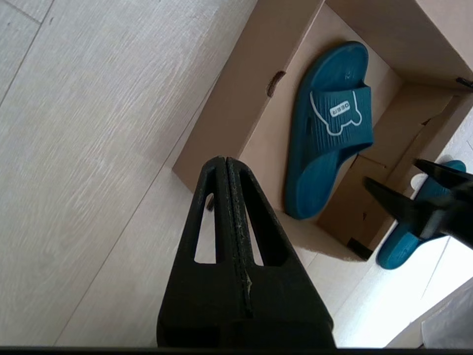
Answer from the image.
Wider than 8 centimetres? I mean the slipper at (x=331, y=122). yes
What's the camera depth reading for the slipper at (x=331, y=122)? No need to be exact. roughly 45 centimetres
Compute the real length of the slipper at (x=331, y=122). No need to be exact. roughly 25 centimetres
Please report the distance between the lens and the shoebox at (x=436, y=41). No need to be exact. roughly 42 centimetres
